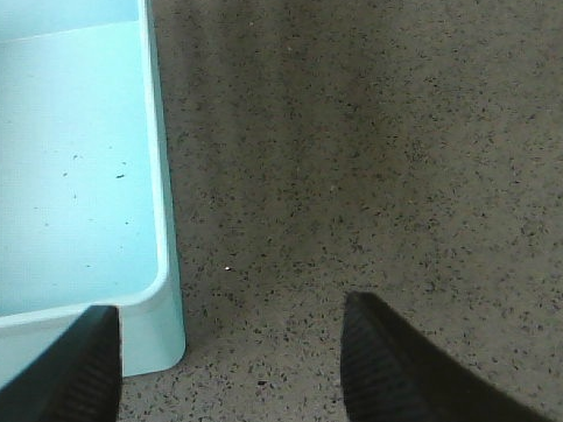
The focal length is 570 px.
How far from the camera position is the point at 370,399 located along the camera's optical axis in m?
0.10

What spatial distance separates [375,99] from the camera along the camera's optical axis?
0.41 meters

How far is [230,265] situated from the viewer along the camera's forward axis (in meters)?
0.34

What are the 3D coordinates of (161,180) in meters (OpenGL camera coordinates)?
(-0.055, 0.014, -0.258)

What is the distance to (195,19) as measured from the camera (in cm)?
47.1

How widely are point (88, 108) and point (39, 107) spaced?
0.04m

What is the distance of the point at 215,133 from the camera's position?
40.1cm

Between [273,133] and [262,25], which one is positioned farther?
[262,25]

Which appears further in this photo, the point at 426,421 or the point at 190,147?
the point at 190,147

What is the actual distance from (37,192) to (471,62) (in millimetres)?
322

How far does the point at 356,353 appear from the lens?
0.11 m

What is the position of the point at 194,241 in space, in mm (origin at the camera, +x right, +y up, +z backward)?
(-54, -19, -352)

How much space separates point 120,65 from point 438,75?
0.793ft

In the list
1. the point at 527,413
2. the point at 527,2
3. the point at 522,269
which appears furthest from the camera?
the point at 527,2

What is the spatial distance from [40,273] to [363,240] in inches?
7.73

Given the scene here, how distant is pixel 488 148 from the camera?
0.39 meters

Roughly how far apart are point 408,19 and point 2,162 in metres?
0.33

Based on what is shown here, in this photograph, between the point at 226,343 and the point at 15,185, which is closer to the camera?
the point at 226,343

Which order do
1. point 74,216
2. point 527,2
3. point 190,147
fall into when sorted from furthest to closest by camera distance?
point 527,2 → point 190,147 → point 74,216

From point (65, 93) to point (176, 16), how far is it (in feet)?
0.39

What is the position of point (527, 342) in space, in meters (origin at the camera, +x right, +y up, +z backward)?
(0.129, -0.069, -0.314)

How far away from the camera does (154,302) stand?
22.6cm

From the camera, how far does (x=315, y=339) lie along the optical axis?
12.45 inches
